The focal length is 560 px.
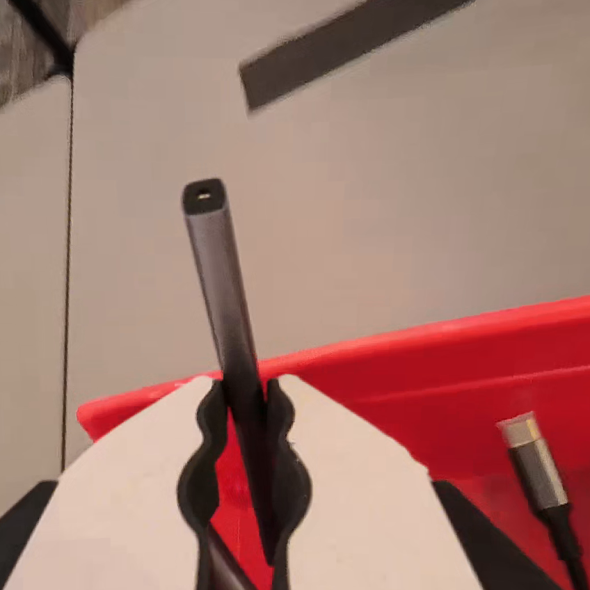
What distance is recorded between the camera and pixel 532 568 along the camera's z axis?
0.074 m

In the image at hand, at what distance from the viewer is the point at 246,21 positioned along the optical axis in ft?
1.450

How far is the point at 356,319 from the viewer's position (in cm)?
28.4

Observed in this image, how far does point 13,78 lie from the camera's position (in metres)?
2.076

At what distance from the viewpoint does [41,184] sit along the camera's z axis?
17.86 inches

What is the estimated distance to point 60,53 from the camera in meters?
1.635
